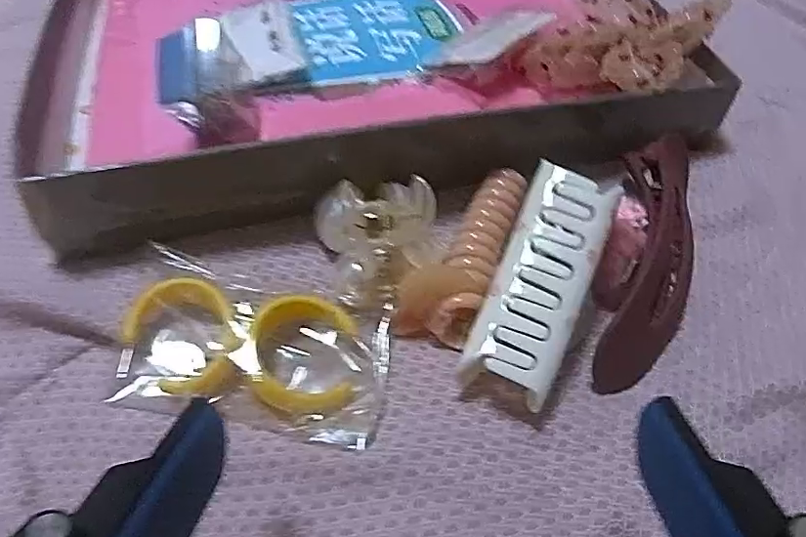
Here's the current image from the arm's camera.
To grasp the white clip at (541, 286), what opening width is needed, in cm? About 2.9 centimetres.
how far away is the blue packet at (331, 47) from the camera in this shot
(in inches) Estimated at 11.0 inches.
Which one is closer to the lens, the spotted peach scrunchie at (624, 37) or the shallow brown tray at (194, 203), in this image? That would be the shallow brown tray.
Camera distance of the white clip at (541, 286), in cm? Looks like 17.1 centimetres.
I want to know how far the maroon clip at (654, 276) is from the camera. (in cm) 18.6 centimetres from the camera.
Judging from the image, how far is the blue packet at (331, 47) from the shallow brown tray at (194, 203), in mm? Estimated: 127 millimetres.
